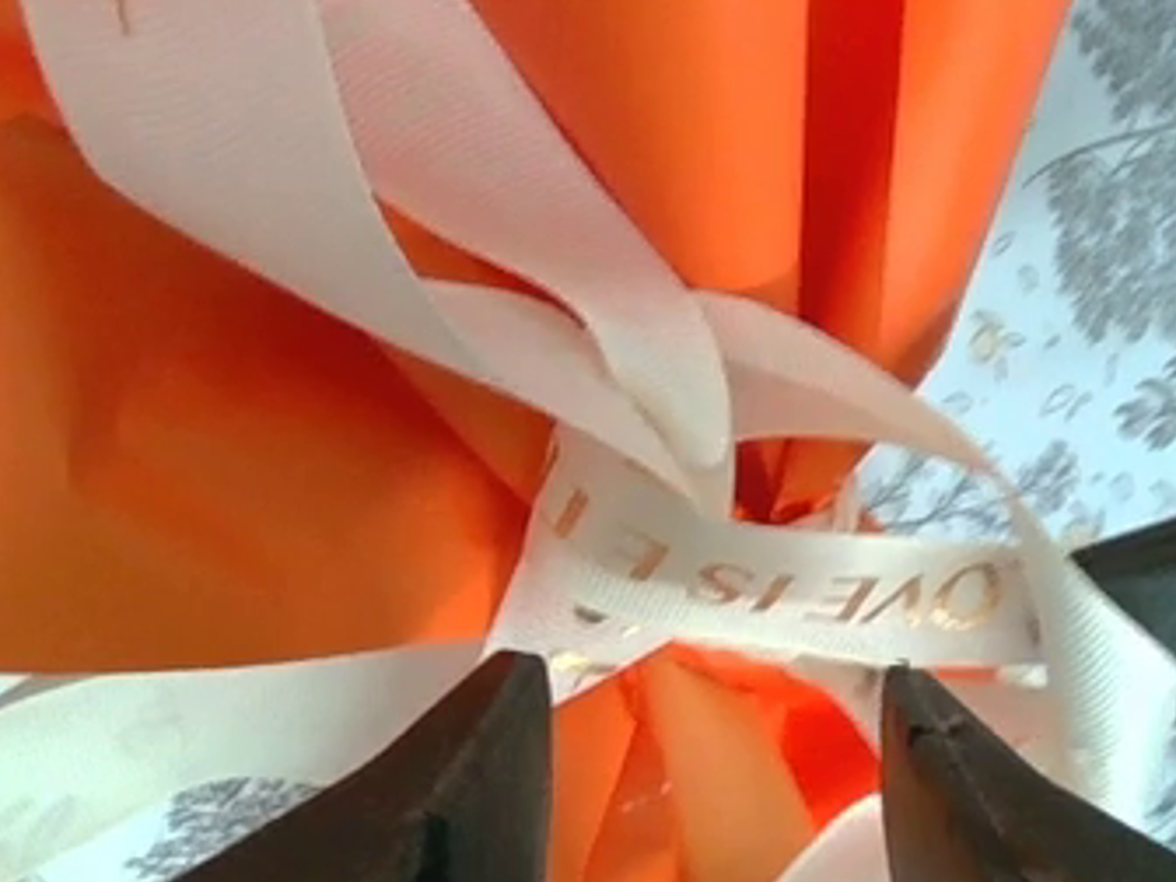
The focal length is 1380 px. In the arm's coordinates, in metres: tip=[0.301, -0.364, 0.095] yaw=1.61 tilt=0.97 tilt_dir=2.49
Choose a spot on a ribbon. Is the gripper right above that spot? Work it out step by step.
Ribbon: pixel (750, 589)
Spot straight below the gripper: (610, 651)
Offset right in the image ~ 0.012 m
Offset up in the image ~ 0.008 m
Image right, in the arm's axes = (cos(yaw), sin(yaw)) = (cos(1.61), sin(1.61)) = (-0.039, 0.999)
Image up, in the arm's axes = (-sin(yaw), cos(yaw)) = (-0.999, -0.039)
Move = offset right * image right + offset up * image up = 0.012 * (-0.039, 0.999) + 0.008 * (-0.999, -0.039) = (-0.008, 0.012) m
New position = tip + move = (0.301, -0.364) + (-0.008, 0.012) = (0.293, -0.352) m
Distance to move = sqrt((-0.008)**2 + 0.012**2) = 0.014 m
Lined up (within 0.02 m)? 0.014 < 0.02, so yes
